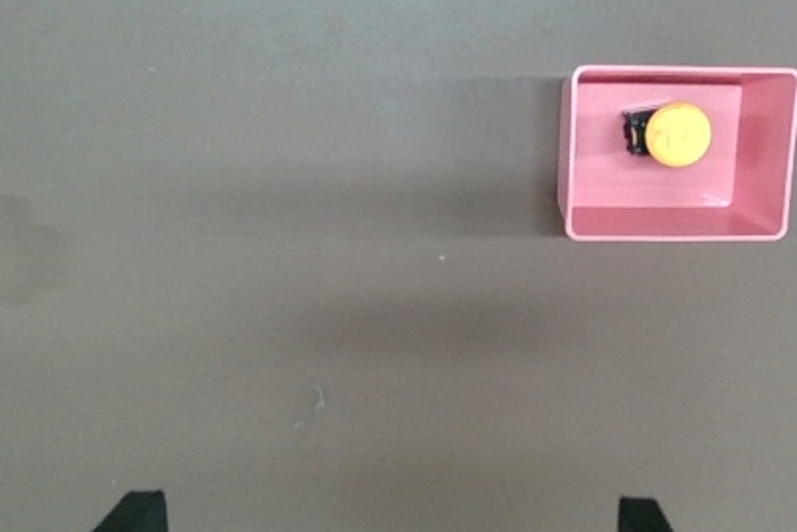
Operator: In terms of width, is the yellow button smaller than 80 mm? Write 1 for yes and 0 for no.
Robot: 1
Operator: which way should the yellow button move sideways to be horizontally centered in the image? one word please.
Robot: left
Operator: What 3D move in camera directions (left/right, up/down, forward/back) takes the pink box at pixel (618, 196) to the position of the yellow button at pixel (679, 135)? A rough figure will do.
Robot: 16 mm right, 32 mm up, 97 mm back
